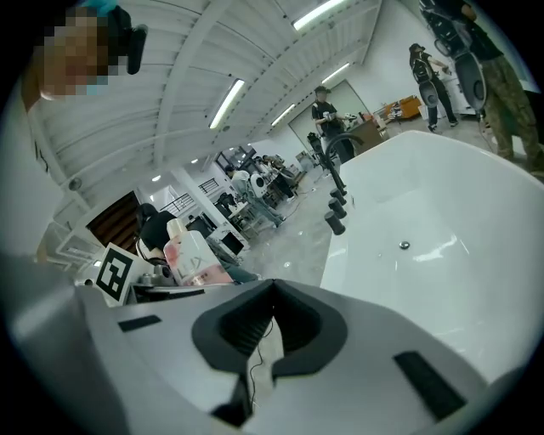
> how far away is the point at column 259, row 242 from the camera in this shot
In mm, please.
The camera is 2707 mm from the point at column 259, row 242.
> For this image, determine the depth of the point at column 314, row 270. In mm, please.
Maybe 1149 mm.
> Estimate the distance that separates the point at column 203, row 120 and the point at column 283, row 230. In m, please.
Straight line: 3.08 m.
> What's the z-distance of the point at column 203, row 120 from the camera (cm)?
Somewhere near 233 cm.
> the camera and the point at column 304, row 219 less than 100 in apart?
yes
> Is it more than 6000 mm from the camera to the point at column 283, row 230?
no
